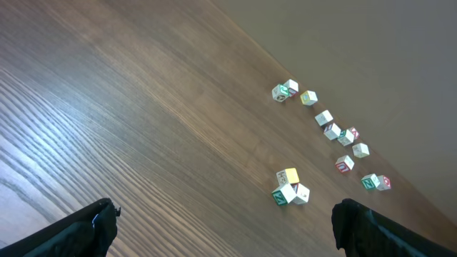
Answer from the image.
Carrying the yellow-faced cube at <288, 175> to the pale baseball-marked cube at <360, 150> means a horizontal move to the right in the frame.
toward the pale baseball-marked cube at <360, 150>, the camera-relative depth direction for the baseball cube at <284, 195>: farther
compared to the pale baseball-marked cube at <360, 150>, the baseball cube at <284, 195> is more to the left in this shot.
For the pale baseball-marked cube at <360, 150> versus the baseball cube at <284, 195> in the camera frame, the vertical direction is up.
